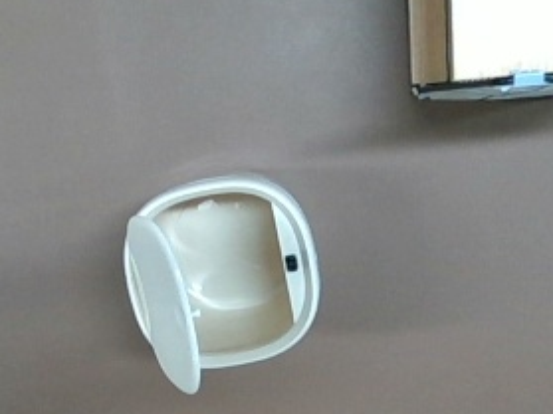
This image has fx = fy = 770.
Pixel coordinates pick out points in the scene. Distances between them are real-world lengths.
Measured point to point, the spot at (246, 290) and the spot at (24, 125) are 236 mm apart.
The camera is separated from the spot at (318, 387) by 687 mm.
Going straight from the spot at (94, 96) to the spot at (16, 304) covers 198 mm.
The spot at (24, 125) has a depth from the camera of 663 mm.
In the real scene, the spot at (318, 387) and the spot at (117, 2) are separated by 375 mm, point to point.
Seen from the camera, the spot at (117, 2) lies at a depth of 651 mm.
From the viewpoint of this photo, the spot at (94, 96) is 659 mm away.
